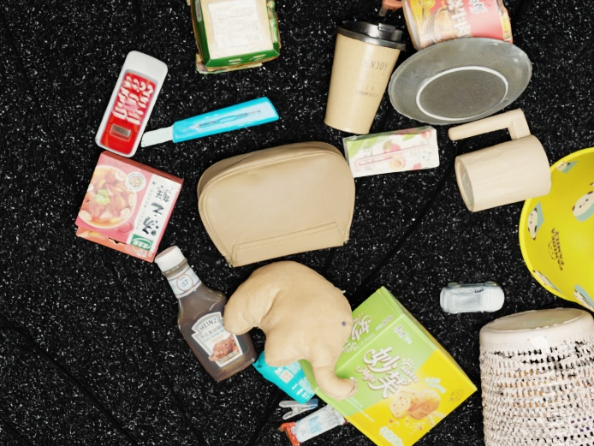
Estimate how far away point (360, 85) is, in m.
0.970
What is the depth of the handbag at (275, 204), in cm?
103.8
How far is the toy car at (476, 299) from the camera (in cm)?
111.4
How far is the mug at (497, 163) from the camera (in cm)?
105.9
